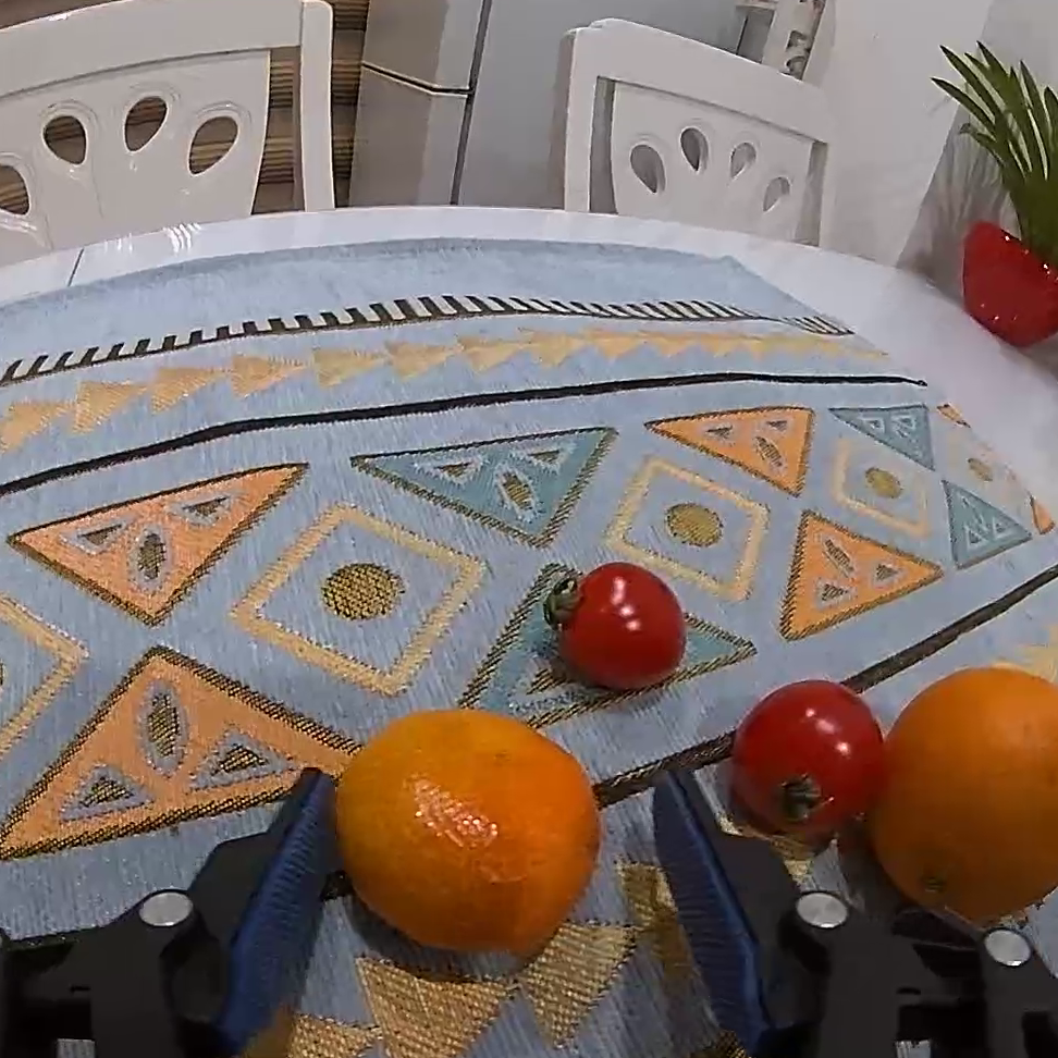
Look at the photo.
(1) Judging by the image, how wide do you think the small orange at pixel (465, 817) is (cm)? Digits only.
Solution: 4.3
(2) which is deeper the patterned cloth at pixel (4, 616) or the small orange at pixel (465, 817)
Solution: patterned cloth
